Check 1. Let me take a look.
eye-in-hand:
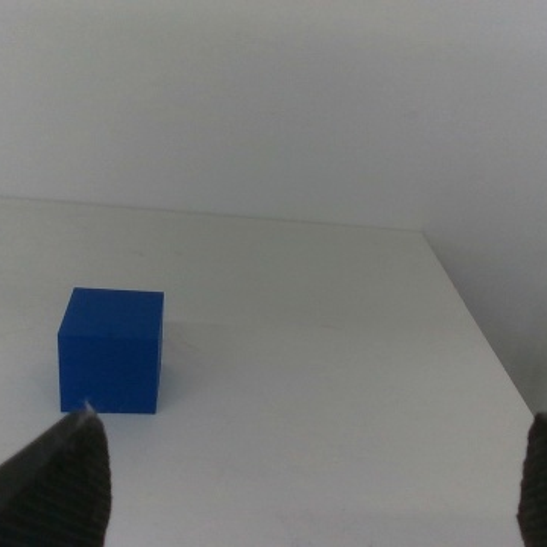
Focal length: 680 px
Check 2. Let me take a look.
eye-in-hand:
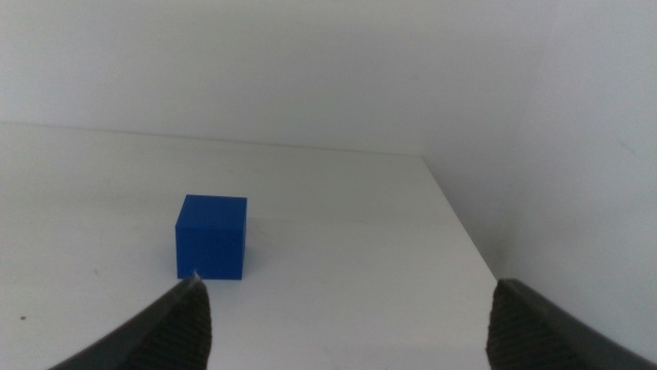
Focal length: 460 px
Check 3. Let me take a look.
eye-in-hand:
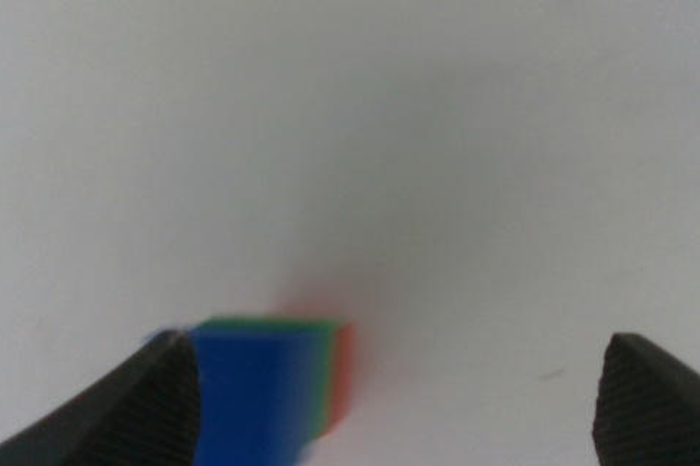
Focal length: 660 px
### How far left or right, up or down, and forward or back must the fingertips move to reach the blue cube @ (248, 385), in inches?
left: 1.8, then down: 2.8, then forward: 3.9

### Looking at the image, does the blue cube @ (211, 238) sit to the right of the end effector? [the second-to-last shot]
No.

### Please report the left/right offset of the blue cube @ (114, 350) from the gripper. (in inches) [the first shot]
left: 3.8

